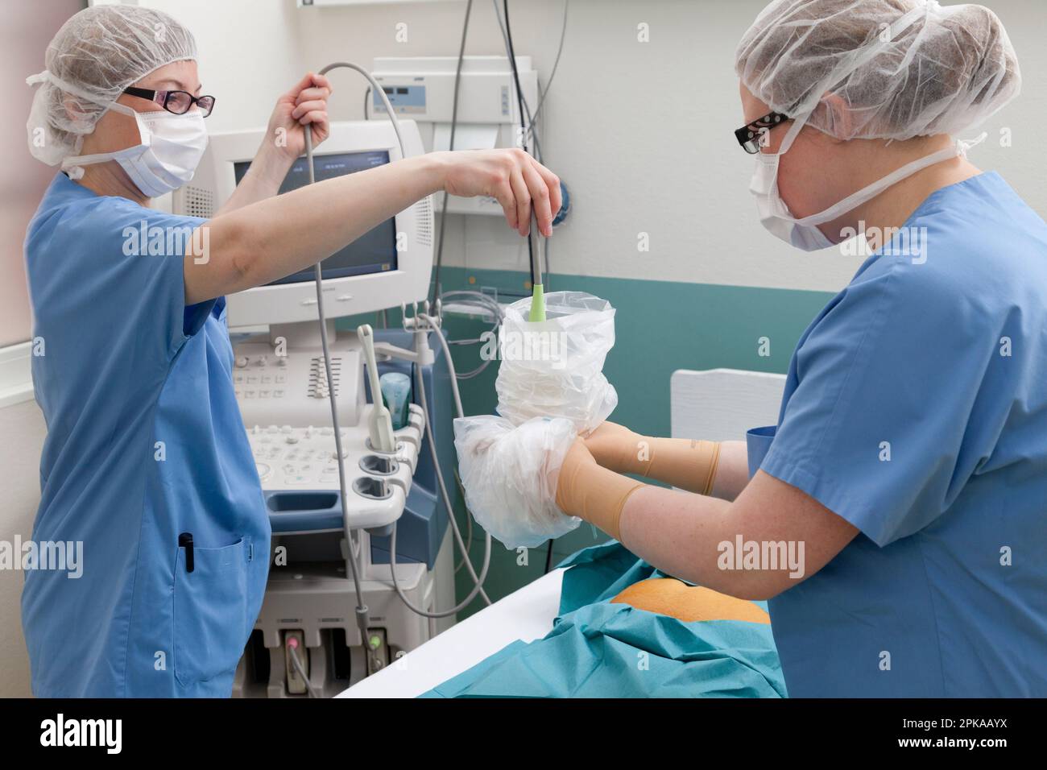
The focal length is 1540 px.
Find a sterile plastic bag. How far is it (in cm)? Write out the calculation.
Pixel: (557, 361)
Edges: (545, 416), (571, 291)
Size in the image = √((571 - 545)² + (416 - 291)²) = 128 px
True size ≈ 13.9 cm
Distance = focal length · true size / size in the image = 1540 · 13.9 / 128 = 167.2 cm
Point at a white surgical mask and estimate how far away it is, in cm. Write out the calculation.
Pixel: (809, 224)
Edges: (757, 208), (983, 138)
Size in the image = √((983 - 757)² + (208 - 138)²) = 237 px
True size ≈ 23.9 cm
Distance = focal length · true size / size in the image = 1540 · 23.9 / 237 = 155.3 cm
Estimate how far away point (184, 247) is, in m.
1.55
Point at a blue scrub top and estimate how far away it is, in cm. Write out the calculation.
Pixel: (135, 459)
Edges: (110, 199), (160, 693)
Size in the image = √((160 - 110)² + (693 - 199)²) = 497 px
True size ≈ 54.1 cm
Distance = focal length · true size / size in the image = 1540 · 54.1 / 497 = 167.6 cm
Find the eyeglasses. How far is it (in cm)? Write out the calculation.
Pixel: (174, 100)
Edges: (124, 91), (213, 107)
Size in the image = √((213 - 124)² + (107 - 91)²) = 90 px
True size ≈ 10.4 cm
Distance = focal length · true size / size in the image = 1540 · 10.4 / 90 = 178.0 cm
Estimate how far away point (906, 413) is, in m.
1.36
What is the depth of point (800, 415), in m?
1.41
